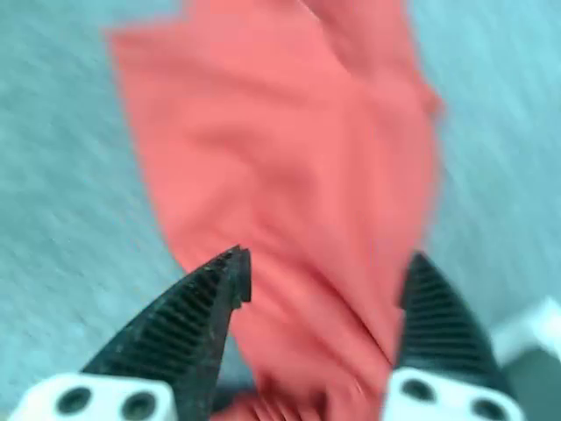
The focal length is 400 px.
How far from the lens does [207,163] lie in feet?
0.740

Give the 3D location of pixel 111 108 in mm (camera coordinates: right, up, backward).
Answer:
(-88, 52, -214)

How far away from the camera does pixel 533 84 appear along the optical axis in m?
0.231

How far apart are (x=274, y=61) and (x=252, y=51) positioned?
13mm

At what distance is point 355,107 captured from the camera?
22.4 cm

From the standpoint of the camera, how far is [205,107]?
0.217 metres

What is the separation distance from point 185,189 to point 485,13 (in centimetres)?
19.2

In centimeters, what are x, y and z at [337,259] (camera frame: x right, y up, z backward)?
(3.8, -3.2, -24.2)

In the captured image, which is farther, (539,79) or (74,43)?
(539,79)

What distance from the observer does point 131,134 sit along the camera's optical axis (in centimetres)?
21.8

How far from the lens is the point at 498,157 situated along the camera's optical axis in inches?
9.48

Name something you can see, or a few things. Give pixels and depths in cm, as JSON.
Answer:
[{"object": "smooth red cloth", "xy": [290, 175], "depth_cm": 22.9}]

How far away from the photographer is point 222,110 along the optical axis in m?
0.218

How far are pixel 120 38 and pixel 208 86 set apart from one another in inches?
1.94

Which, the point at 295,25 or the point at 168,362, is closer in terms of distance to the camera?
the point at 168,362

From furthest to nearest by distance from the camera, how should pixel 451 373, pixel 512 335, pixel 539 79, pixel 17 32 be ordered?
pixel 512 335, pixel 539 79, pixel 17 32, pixel 451 373

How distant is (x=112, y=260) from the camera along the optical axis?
23.6cm

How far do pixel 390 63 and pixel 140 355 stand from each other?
0.646ft
